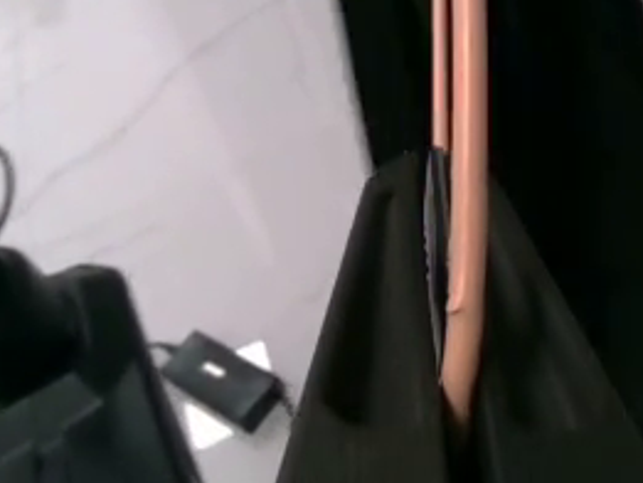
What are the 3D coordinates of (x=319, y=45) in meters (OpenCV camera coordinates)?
(-0.004, -0.485, 1.960)

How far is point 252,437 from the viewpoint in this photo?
4.297 feet

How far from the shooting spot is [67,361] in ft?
1.776

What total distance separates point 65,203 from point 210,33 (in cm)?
62.1

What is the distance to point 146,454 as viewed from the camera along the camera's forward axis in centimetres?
48.8

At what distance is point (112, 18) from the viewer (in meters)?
2.344

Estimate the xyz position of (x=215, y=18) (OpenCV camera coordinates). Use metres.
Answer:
(-0.287, -0.611, 2.176)

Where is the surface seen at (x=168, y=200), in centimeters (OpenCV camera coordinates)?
(-32.9, -9.0, 175.4)

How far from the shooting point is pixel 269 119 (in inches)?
72.13

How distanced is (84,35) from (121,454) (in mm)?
2054

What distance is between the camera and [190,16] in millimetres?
2225

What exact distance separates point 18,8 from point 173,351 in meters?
1.628

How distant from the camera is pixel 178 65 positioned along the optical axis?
6.840ft

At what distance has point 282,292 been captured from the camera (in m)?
1.496

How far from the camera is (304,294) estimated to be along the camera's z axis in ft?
4.846

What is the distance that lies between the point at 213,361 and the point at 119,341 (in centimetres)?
84.2
